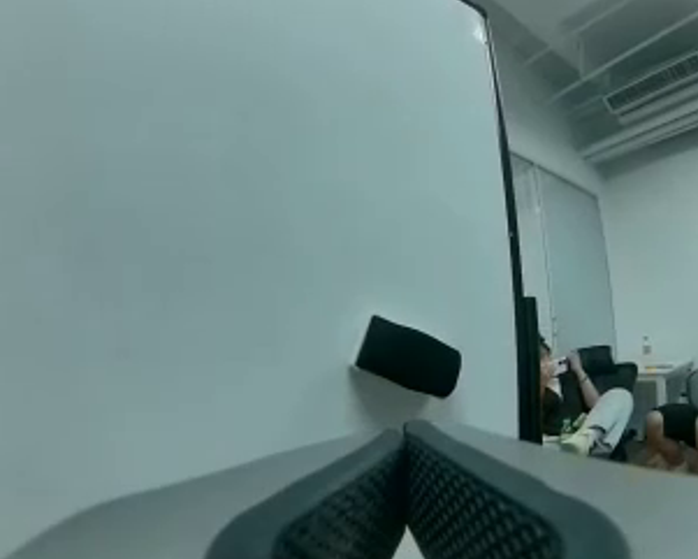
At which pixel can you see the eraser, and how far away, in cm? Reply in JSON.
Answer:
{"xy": [406, 356], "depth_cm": 31.8}

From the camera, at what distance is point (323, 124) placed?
1.161ft

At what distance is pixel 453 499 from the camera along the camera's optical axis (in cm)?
7.9

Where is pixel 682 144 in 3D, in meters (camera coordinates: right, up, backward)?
(3.199, 1.282, -2.320)

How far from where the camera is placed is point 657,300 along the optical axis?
2.459 m

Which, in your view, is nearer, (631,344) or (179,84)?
(179,84)

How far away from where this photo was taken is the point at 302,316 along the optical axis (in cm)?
31.8

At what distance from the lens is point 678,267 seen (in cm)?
232.3

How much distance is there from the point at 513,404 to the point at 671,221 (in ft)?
11.412

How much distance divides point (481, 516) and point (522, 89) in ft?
11.003

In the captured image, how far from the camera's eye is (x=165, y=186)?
28.4 cm

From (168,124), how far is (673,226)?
12.446ft

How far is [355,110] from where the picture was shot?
0.374 metres

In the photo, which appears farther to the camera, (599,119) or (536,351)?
(599,119)

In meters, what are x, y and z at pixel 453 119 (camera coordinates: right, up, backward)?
(0.141, 0.223, -0.440)

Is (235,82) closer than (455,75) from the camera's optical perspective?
Yes

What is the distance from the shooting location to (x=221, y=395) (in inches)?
11.03

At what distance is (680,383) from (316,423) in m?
3.236
